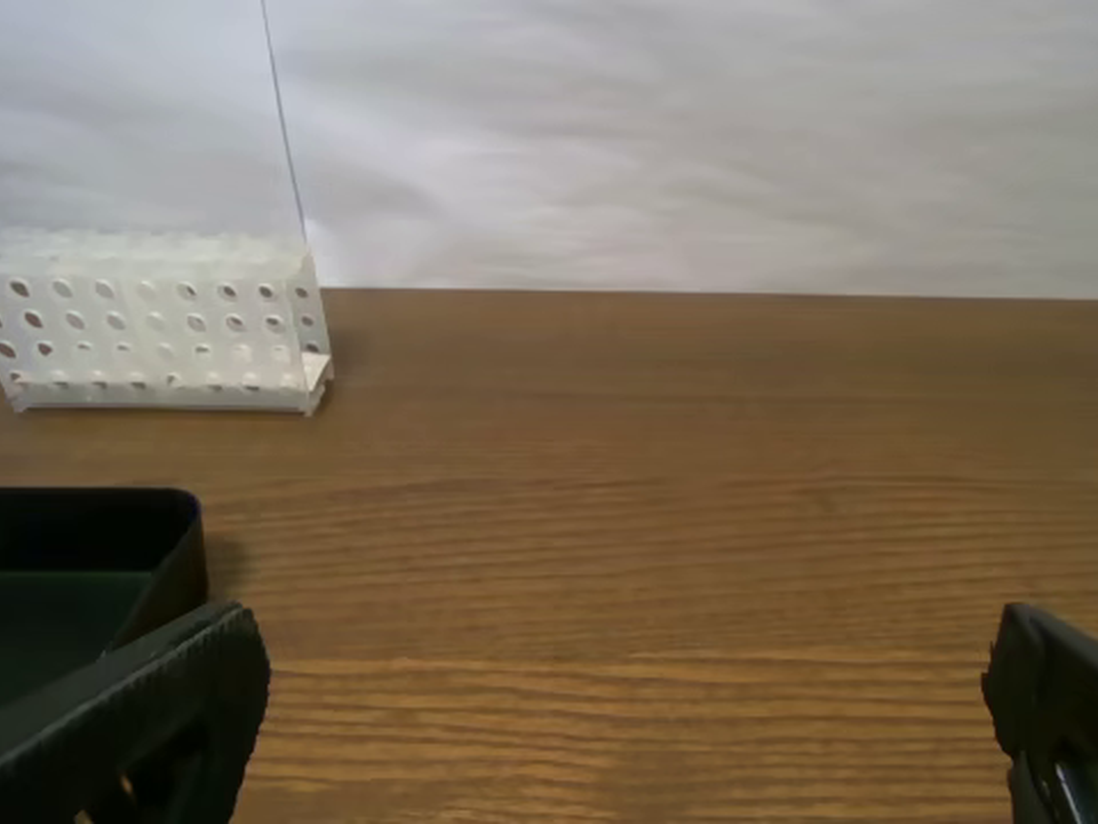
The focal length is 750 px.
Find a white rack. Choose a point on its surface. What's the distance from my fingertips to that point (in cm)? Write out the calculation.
Where the fingertips would meet: at (630, 642), depth ≈ 9.8 cm
White rack: at (126, 319), depth ≈ 42.1 cm
Forward = object depth - fingertip depth = 42.1 - 9.8 = 32.3 cm
Right of the fingertips ≈ -28.5 cm
Down from the fingertips ≈ -8.6 cm
Total distance = √(forward² + right² + down²) = √(32.3² + (-28.5)² + (-8.6)²) = 43.9 cm
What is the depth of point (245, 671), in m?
0.091
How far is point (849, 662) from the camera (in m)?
0.314
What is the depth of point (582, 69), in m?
0.537
